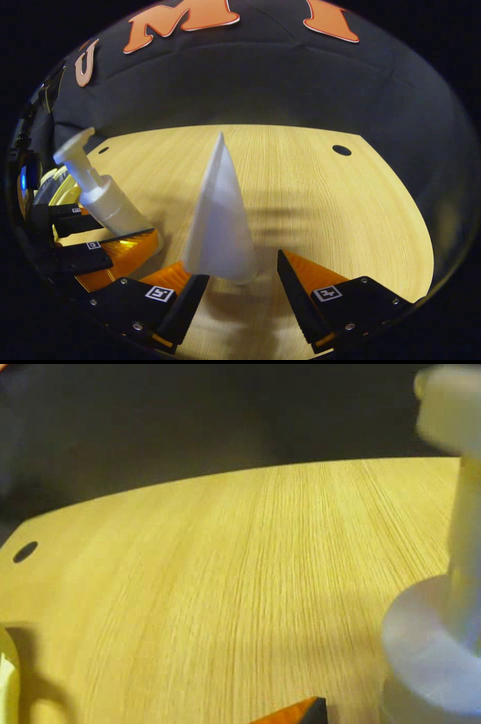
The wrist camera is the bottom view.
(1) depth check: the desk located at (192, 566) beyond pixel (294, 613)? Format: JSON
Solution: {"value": true}
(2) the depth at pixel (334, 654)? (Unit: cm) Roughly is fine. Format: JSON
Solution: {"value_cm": 21}
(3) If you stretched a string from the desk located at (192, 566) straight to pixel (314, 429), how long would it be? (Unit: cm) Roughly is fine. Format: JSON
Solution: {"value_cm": 27}
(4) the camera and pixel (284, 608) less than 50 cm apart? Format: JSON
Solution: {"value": true}
